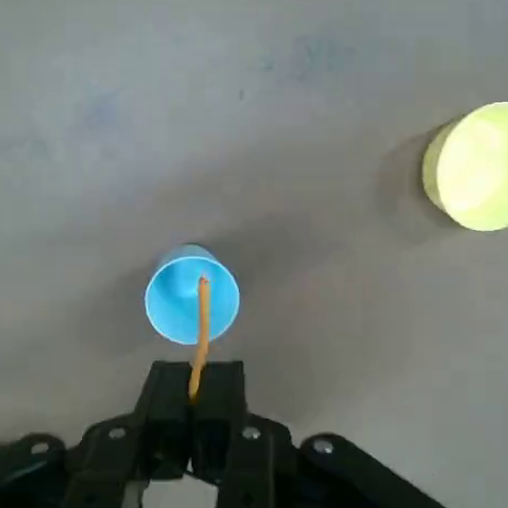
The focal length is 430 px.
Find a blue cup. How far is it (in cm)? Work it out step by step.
Location: (172, 288)
Opposite edges: (158, 332), (222, 264)
Size in the image = sqrt((222 - 158)^2 + (332 - 264)^2) = 93 px
Actual size ≈ 8.7 cm
Depth = focal length * actual size / size in the image = 430 * 8.7 / 93 = 40.2 cm
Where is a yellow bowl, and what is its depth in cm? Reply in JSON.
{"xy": [488, 162], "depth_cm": 43.6}
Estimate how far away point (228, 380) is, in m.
0.129
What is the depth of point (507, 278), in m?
0.477
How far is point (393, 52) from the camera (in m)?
0.398
